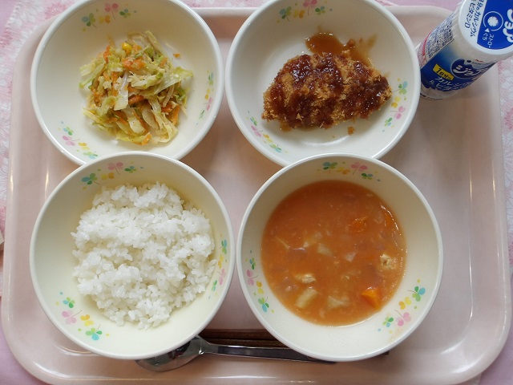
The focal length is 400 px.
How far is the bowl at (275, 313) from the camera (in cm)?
29.5
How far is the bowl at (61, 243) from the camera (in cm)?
29.6
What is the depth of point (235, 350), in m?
0.299
